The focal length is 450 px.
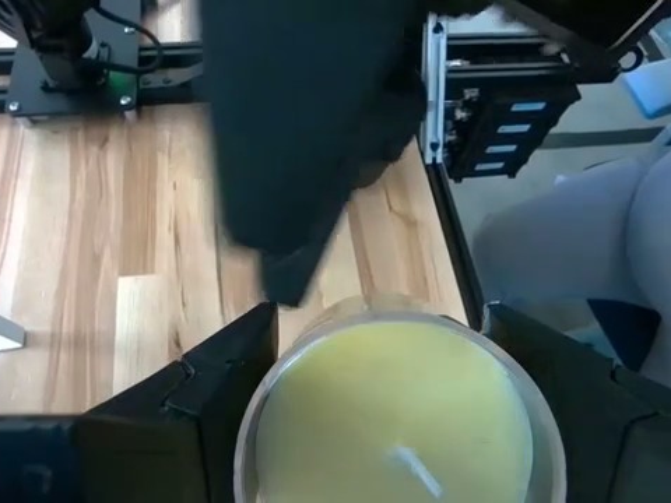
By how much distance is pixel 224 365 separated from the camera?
0.076m

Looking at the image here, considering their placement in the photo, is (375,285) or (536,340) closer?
(536,340)

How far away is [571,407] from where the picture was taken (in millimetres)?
74

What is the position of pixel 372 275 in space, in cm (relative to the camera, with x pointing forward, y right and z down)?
(44.1, 3.6, 2.4)

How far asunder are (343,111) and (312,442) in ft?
0.164

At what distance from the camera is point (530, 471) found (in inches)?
2.91

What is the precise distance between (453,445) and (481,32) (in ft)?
2.067

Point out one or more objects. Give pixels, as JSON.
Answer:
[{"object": "clear glass jar", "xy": [399, 421]}]

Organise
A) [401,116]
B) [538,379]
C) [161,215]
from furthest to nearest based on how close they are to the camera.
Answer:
1. [161,215]
2. [401,116]
3. [538,379]

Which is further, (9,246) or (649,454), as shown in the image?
(9,246)

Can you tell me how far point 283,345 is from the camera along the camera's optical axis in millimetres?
400

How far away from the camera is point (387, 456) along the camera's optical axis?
0.069 metres

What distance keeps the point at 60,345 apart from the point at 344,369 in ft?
1.310

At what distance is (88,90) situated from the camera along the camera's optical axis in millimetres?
479

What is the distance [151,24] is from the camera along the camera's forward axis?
1.814 ft

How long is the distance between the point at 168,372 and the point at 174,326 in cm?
35.2

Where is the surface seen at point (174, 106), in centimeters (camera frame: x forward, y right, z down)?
(50.9, -18.1, -16.2)

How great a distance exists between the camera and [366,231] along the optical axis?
462 mm
